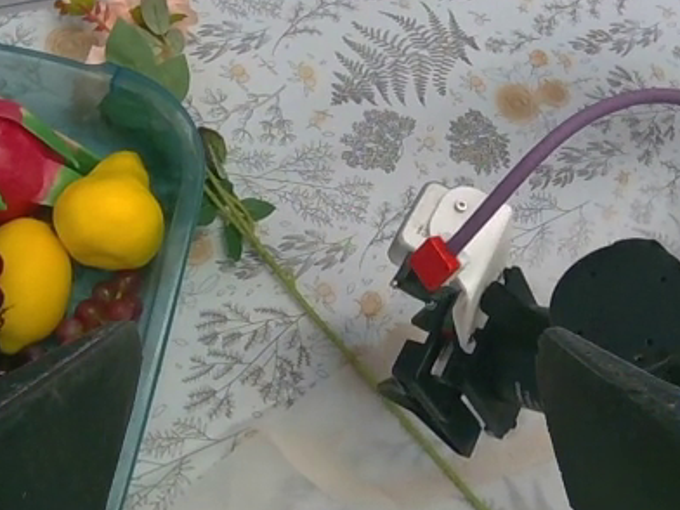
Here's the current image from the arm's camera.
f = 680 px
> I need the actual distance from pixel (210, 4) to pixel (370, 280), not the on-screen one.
279 millimetres
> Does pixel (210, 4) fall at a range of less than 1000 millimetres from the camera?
yep
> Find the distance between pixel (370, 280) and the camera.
541 millimetres
